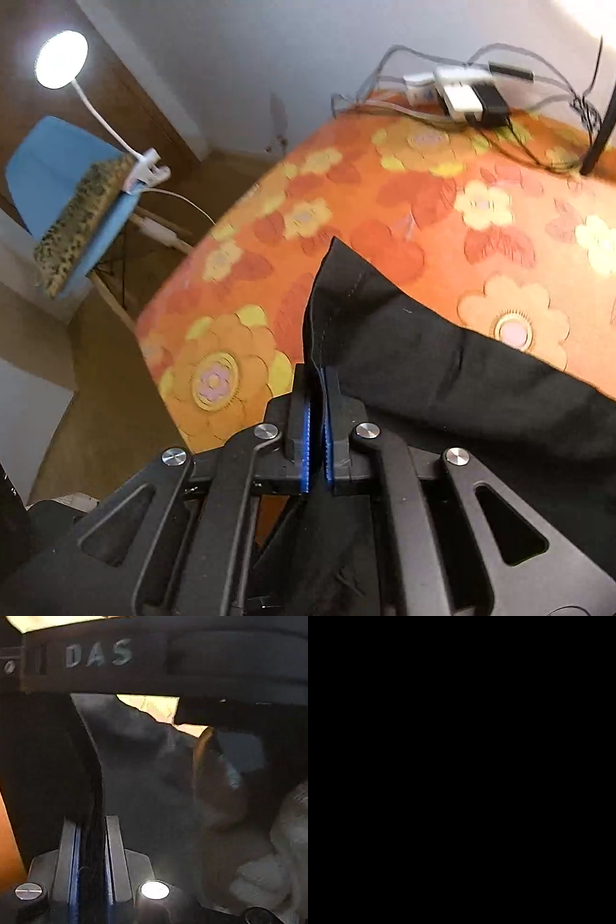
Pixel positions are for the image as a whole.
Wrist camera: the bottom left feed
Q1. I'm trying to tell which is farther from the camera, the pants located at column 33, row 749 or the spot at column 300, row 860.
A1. That would be the pants located at column 33, row 749.

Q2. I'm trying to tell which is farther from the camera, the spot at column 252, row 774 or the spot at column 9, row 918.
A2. That would be the spot at column 252, row 774.

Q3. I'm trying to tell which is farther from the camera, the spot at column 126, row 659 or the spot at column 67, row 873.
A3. That would be the spot at column 67, row 873.

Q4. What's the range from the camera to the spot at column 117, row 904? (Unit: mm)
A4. Roughly 76 mm from the viewpoint.

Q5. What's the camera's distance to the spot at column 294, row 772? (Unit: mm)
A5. 96 mm or so.

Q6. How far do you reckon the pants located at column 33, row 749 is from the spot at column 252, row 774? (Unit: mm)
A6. Roughly 89 mm.

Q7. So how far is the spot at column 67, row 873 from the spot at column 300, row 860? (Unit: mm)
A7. It's about 73 mm.

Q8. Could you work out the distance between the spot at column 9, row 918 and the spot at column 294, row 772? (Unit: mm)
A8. 87 mm

